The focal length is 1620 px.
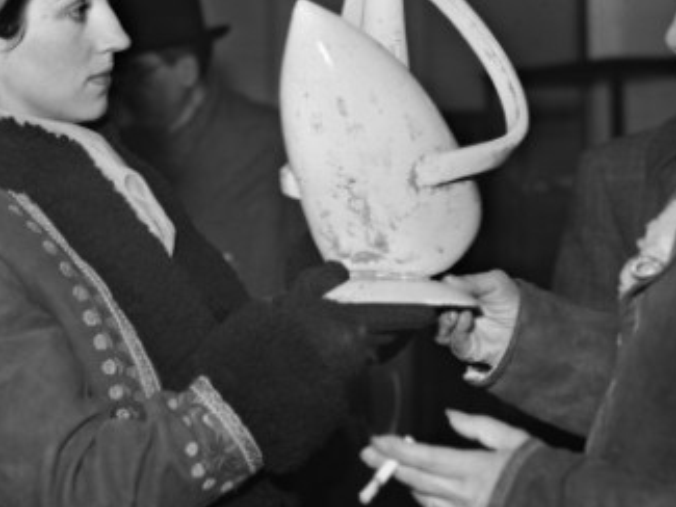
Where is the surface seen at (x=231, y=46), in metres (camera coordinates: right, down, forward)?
(-0.43, -0.83, 6.53)

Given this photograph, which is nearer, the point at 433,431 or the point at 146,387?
the point at 146,387

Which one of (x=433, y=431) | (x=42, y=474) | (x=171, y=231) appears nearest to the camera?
(x=42, y=474)

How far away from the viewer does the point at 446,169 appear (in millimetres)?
1440

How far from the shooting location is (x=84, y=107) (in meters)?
1.59

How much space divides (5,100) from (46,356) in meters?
0.30

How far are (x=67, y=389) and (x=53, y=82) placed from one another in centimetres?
33

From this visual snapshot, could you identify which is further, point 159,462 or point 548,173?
point 548,173

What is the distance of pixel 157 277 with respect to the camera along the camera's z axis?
1.53 meters

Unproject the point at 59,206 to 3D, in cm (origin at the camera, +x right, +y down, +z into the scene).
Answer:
(-26, -4, 152)

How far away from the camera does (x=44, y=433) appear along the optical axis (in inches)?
54.1

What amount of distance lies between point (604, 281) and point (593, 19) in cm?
240

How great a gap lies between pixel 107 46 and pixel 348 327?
0.39 metres

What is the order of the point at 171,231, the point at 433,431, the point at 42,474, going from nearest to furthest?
the point at 42,474 < the point at 171,231 < the point at 433,431

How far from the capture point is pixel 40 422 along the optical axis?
4.52ft

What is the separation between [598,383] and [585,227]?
1.04 metres

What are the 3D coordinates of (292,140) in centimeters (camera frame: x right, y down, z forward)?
(-4, -10, 146)

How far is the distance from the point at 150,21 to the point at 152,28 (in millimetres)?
17

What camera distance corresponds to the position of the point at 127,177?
162 centimetres

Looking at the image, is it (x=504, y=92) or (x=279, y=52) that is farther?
(x=279, y=52)

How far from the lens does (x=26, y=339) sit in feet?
4.60

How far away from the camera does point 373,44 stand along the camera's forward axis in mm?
1444

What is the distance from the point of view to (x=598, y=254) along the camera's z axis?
2.66 metres
